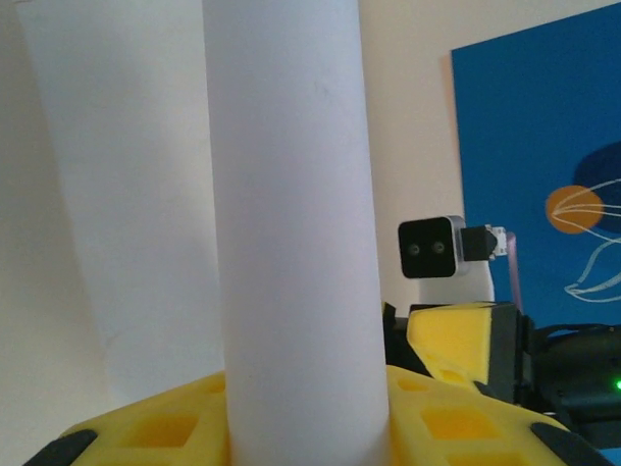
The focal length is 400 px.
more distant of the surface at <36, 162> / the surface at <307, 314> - The surface at <36, 162>
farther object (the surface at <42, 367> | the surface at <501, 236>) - The surface at <501, 236>
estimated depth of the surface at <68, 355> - 9.9 in
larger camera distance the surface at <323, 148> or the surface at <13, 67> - The surface at <13, 67>
